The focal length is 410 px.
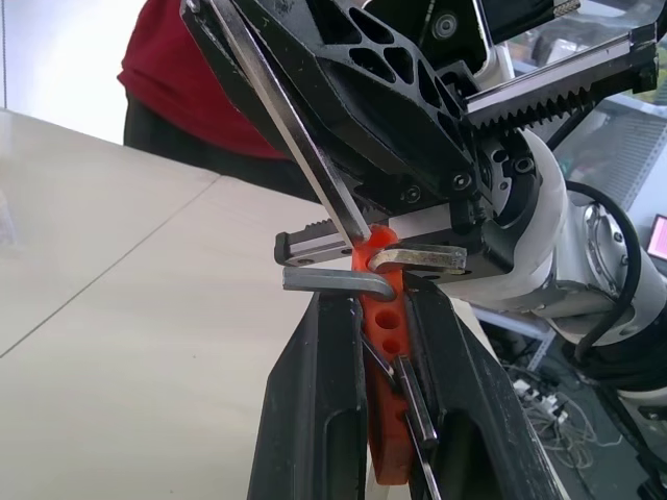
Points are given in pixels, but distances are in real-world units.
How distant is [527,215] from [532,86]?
39mm

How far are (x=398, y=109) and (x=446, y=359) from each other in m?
0.05

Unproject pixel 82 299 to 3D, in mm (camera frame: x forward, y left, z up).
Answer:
(315, 195, -37)

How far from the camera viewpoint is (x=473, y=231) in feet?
0.34

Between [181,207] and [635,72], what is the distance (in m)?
0.51

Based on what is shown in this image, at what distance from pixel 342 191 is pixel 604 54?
7.0cm

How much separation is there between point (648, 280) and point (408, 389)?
213 mm

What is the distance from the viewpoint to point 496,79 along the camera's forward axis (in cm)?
12.3

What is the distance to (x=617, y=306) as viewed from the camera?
0.20 meters

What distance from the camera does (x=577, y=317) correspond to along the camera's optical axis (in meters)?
0.22

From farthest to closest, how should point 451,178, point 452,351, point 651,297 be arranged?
1. point 651,297
2. point 451,178
3. point 452,351

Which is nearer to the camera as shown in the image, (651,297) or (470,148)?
(470,148)

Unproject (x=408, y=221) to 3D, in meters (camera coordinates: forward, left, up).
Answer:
(0.110, -0.020, 0.008)

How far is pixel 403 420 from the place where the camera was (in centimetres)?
6.6

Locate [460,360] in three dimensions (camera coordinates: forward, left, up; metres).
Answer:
(0.065, -0.020, -0.018)

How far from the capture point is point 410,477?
0.07m

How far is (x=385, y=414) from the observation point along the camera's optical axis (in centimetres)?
6.6

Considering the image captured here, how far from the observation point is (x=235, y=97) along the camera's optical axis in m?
0.08

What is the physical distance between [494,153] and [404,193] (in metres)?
0.04

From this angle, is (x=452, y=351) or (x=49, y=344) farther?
(x=49, y=344)

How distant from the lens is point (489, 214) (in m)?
0.11

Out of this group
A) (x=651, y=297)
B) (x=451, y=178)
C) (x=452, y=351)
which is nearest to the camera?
(x=452, y=351)
